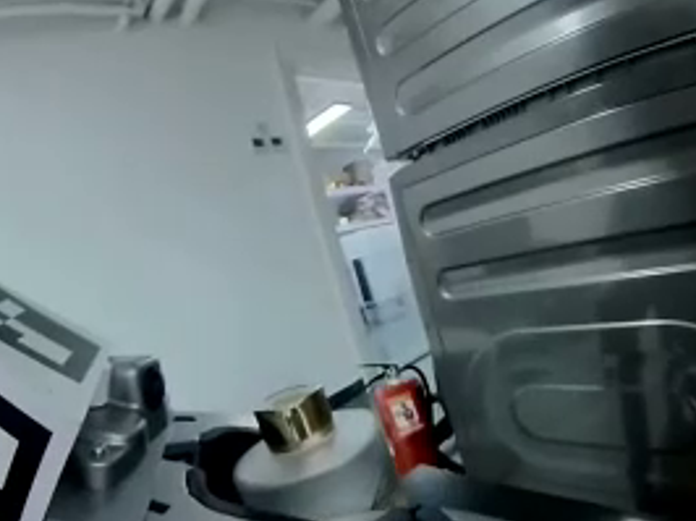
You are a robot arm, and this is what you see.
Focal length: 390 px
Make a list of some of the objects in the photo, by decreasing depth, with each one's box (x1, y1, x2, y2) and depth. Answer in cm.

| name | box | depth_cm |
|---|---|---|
| red fire extinguisher | [372, 377, 442, 476] | 94.5 |
| white cylinder | [233, 411, 392, 521] | 13.6 |

